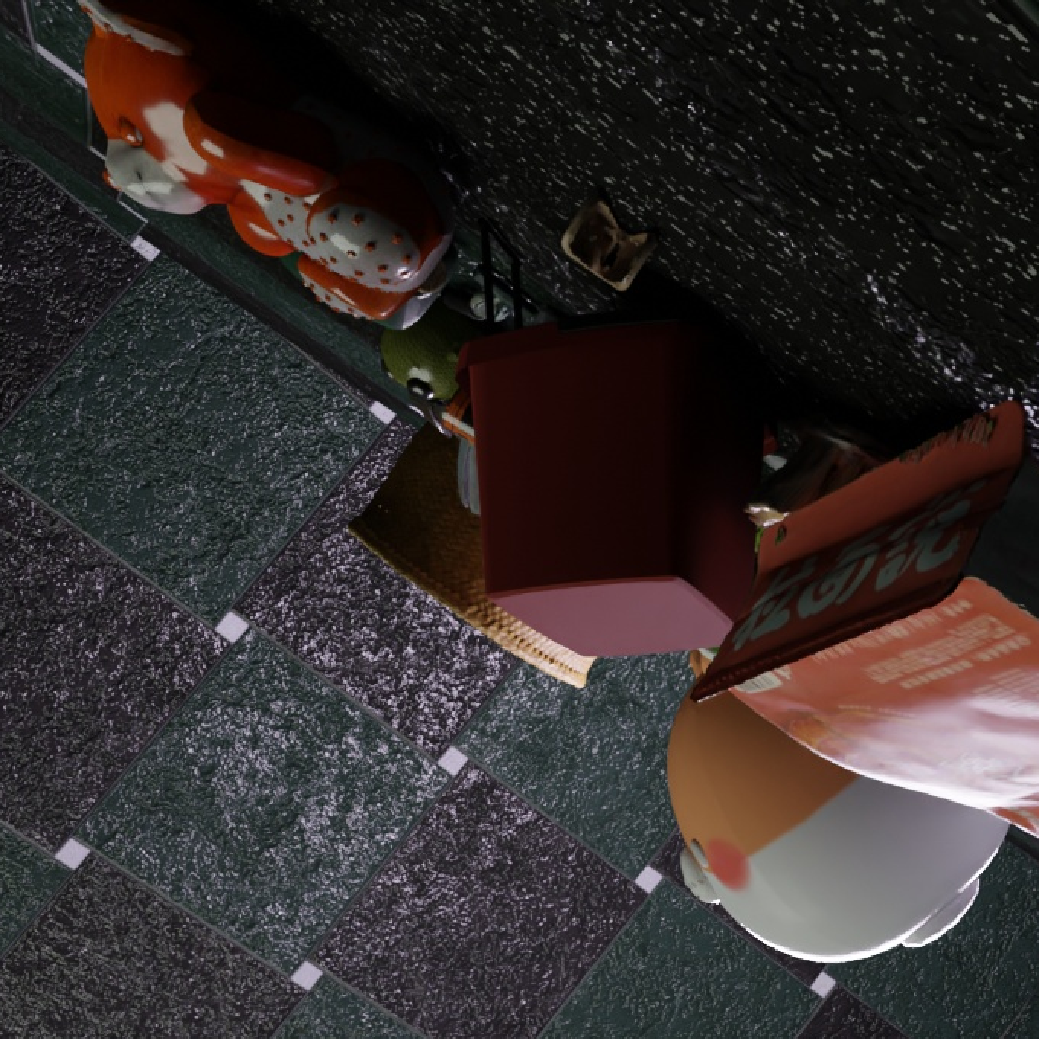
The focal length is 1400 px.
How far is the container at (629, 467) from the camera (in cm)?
63.4
